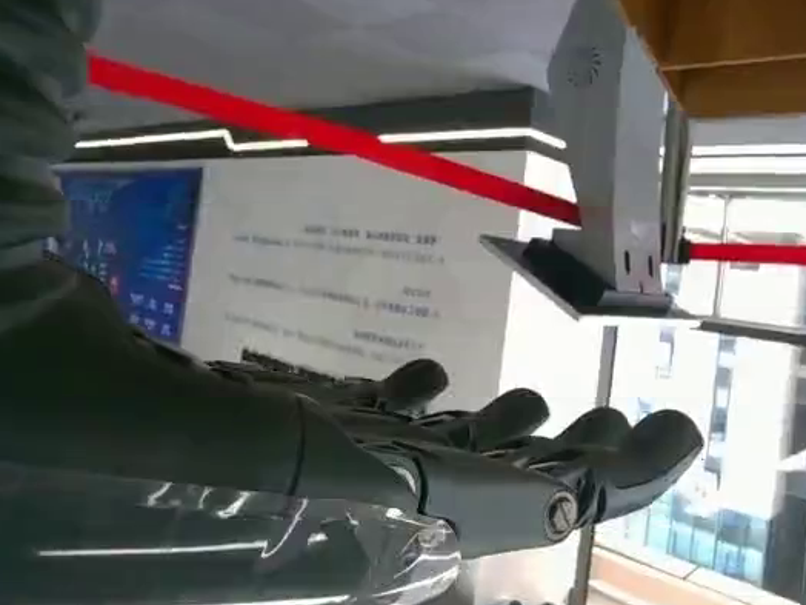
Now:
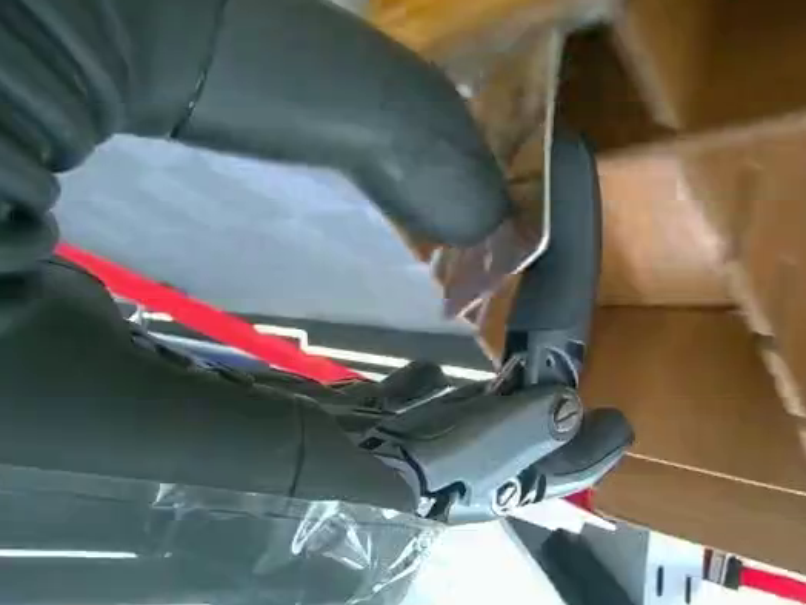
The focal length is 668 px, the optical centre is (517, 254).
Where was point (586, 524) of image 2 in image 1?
[556, 230]
